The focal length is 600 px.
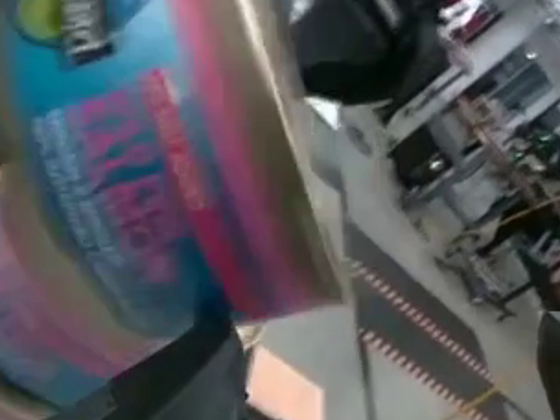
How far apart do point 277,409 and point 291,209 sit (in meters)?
0.51

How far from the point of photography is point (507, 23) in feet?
13.90

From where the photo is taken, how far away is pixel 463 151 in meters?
4.29

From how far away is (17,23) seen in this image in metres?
0.11

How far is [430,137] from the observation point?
4373 mm

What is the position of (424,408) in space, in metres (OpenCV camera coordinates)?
(0.658, 0.898, 2.603)

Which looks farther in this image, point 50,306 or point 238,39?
point 50,306

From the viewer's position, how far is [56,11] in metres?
0.11

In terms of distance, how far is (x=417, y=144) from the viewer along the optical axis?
442.6 cm

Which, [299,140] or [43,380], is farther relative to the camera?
[43,380]

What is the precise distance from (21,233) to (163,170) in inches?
1.77

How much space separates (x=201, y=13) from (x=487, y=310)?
4270 mm

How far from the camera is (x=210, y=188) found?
4.26 inches

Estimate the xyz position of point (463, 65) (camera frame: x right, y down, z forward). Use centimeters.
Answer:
(137.6, -108.0, 435.8)

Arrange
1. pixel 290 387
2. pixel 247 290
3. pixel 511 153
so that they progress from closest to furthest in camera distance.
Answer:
pixel 247 290
pixel 290 387
pixel 511 153

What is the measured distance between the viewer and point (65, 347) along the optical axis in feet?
0.46

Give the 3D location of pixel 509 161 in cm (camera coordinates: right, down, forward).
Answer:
(166.0, -35.3, 415.1)

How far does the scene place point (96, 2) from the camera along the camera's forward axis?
105 mm

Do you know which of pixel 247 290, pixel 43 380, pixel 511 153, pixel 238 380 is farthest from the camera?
pixel 511 153

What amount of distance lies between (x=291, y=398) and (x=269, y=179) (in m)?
0.54

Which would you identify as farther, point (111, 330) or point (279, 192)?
point (111, 330)

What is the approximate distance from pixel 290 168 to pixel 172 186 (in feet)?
0.07

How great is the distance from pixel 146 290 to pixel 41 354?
0.04 meters
